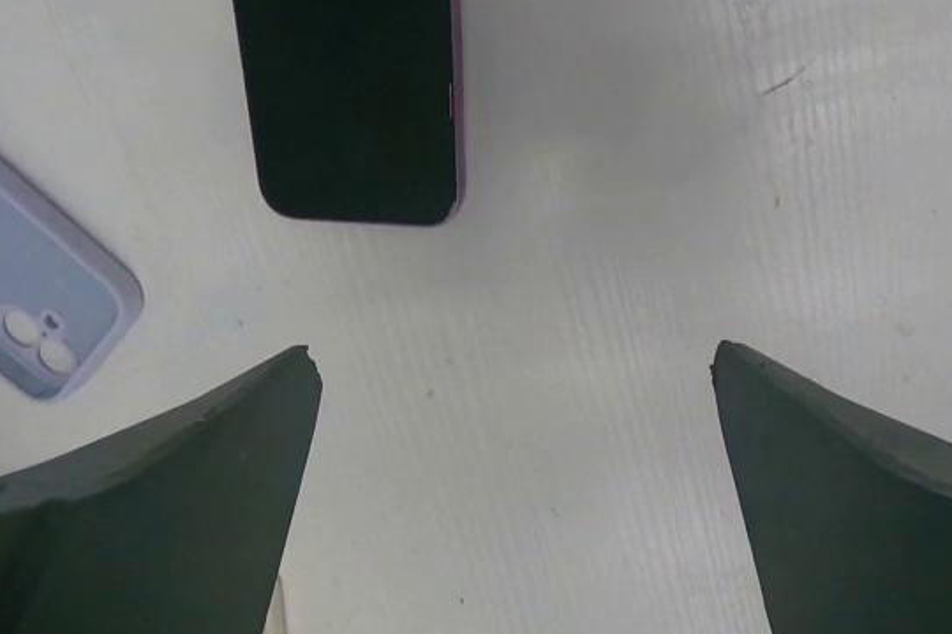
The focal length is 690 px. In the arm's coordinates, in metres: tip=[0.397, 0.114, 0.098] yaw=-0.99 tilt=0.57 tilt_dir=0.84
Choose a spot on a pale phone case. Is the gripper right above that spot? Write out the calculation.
Pale phone case: at (48, 302)
Going straight down, the gripper lands at: (560, 243)
Error right in the image ≈ -0.204 m
Error up in the image ≈ -0.032 m
Image right, in the arm's axes = (cos(yaw), sin(yaw)) = (cos(-0.99), sin(-0.99)) = (0.549, -0.836)
Image up, in the arm's axes = (-sin(yaw), cos(yaw)) = (0.836, 0.549)
Move = error right · image right + error up · image up = -0.204 · (0.549, -0.836) + (-0.032) · (0.836, 0.549) = (-0.139, 0.153) m
Target = tip + move = (0.397, 0.114) + (-0.139, 0.153) = (0.258, 0.267) m
Distance to move = √((-0.139)² + 0.153²) = 0.207 m
Lined up (within 0.02 m)? 0.207 ≥ 0.02, so no
